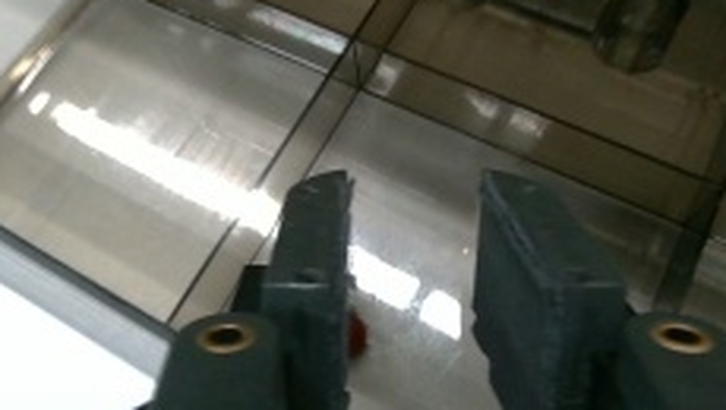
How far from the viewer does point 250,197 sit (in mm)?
141

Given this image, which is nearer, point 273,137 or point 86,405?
point 86,405

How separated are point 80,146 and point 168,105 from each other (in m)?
0.021

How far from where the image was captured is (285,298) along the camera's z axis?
6.6 cm

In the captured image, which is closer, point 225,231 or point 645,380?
point 645,380

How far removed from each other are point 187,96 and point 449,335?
78 mm

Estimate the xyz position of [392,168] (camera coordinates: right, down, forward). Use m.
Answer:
(0.006, -0.008, 0.142)

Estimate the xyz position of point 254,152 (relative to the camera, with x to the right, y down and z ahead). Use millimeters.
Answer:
(-23, -11, 146)

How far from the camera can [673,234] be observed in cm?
13.1

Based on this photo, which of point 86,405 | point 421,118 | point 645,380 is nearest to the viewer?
point 645,380

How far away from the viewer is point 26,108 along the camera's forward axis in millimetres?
155

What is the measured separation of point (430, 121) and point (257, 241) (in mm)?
45

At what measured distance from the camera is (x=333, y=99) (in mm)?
147

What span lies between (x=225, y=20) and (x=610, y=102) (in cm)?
8.7

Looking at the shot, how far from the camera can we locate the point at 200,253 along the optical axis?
13.8cm

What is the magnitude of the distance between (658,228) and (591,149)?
0.064 ft

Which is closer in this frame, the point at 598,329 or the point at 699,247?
the point at 598,329

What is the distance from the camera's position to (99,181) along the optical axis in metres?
0.146

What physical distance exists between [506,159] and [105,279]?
0.278 feet

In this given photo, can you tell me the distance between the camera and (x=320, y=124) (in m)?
0.146

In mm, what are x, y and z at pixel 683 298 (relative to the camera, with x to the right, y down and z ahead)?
(58, 17, 126)

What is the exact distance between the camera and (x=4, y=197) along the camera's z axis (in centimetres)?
14.6

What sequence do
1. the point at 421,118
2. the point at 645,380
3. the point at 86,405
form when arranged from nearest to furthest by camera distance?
the point at 645,380 < the point at 86,405 < the point at 421,118
